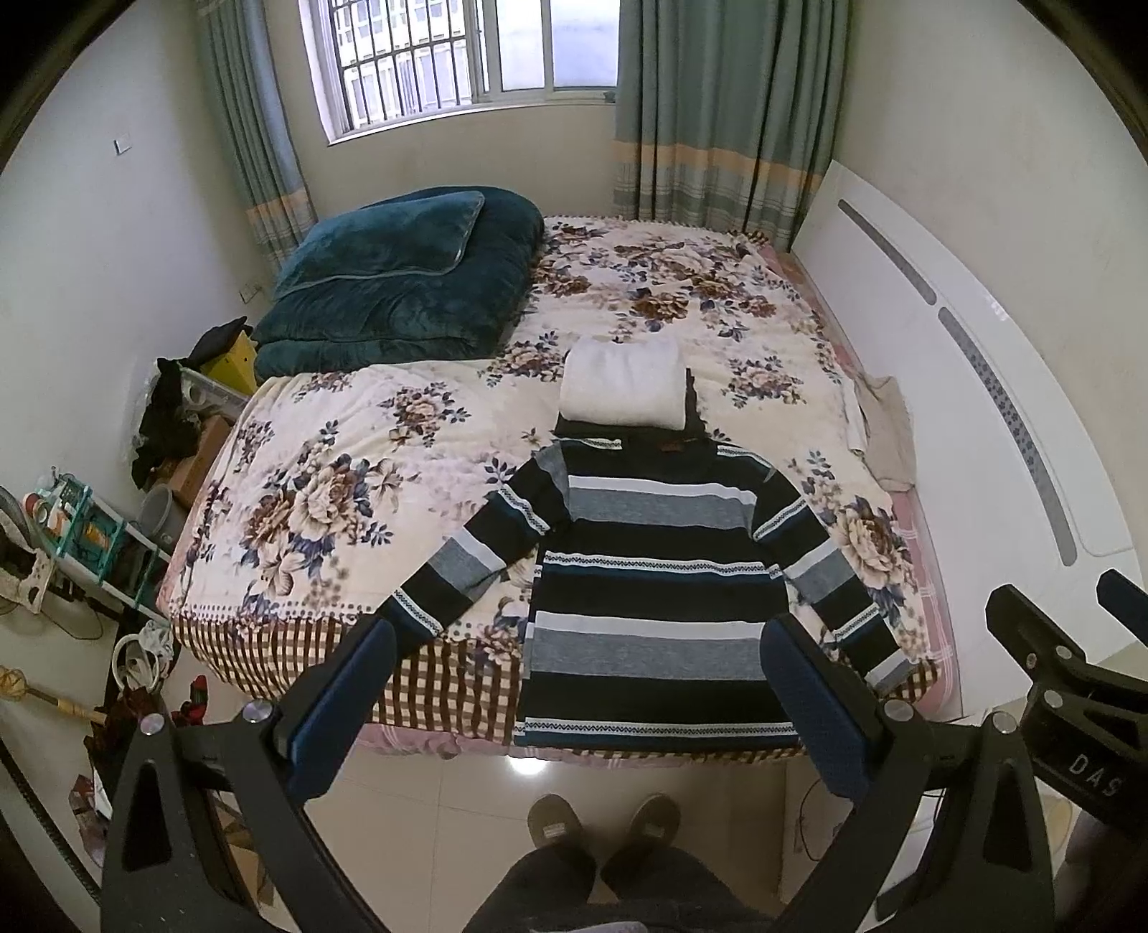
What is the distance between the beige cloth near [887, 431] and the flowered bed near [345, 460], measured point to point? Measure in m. 1.244
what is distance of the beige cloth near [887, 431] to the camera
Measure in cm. 85.4
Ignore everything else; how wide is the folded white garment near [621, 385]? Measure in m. 0.246
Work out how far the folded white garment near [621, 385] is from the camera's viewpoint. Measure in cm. 84.9
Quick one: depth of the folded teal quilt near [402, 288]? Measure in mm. 983
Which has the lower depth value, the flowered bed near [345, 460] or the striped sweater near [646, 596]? striped sweater
